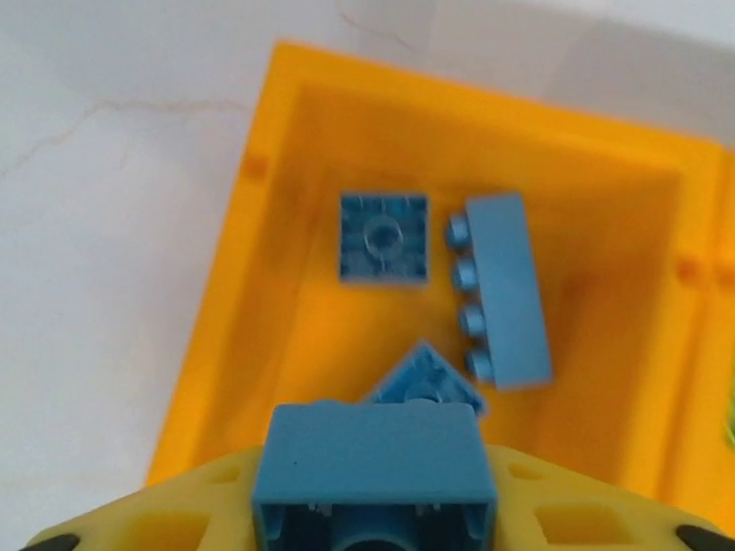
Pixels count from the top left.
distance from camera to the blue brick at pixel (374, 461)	7.1 cm
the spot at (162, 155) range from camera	21.6 cm
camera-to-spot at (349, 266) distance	18.3 cm
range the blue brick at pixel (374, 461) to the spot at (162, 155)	18.3 cm
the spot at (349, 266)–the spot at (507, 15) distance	12.9 cm
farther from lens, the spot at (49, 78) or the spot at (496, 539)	the spot at (49, 78)
